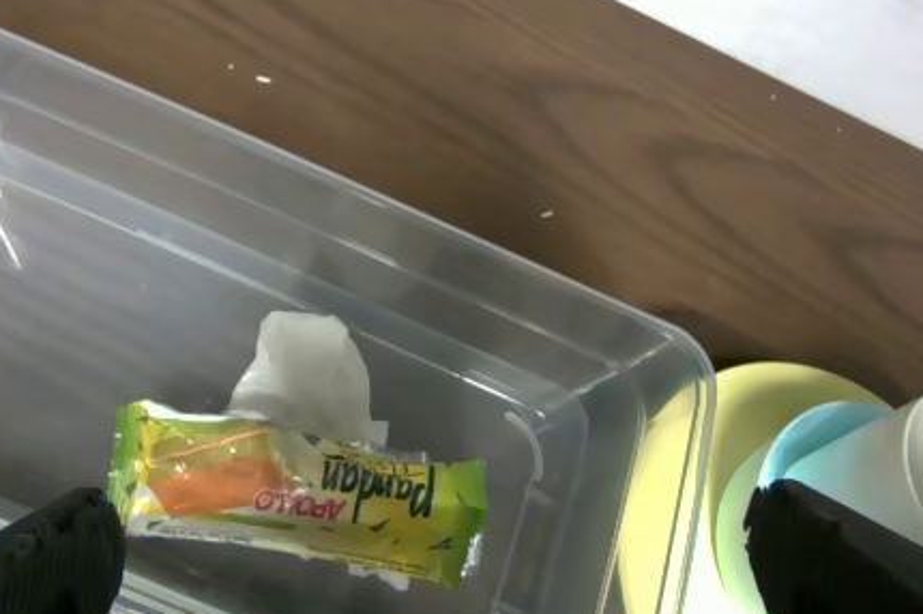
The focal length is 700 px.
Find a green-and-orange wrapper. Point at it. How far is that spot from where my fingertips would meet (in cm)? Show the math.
Where the fingertips would meet: at (423, 523), depth ≈ 9.5 cm
Green-and-orange wrapper: at (222, 477), depth ≈ 24.2 cm
Ahead = object depth - fingertip depth = 24.2 - 9.5 = 14.7 cm
Right of the fingertips ≈ -7.2 cm
Down from the fingertips ≈ 3.6 cm
Distance = sqrt(ahead^2 + right^2 + down^2) = sqrt(14.7^2 + (-7.2)^2 + 3.6^2) = 16.8 cm
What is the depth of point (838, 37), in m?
0.41
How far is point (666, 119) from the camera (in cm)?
40.9
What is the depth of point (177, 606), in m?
0.25
